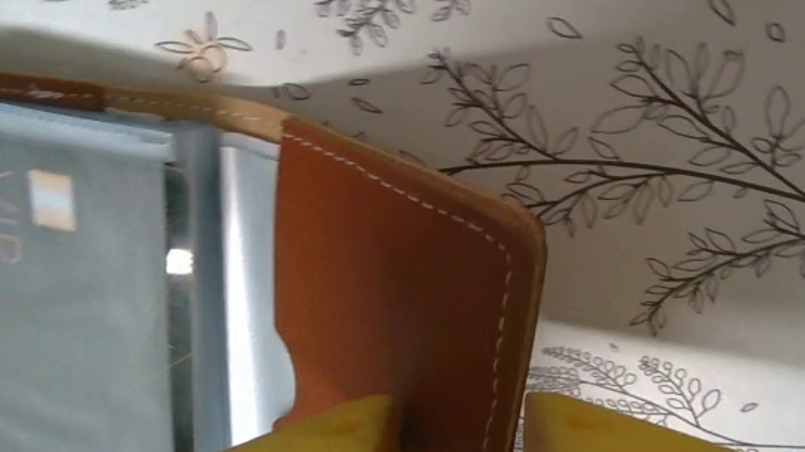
Operator question: is the dark grey card near (x=64, y=333) on the right of the gripper? Answer yes or no. no
Does the TCP fall short of the dark grey card near (x=64, y=333) after 0.02 m along its heading? Answer yes or no. yes
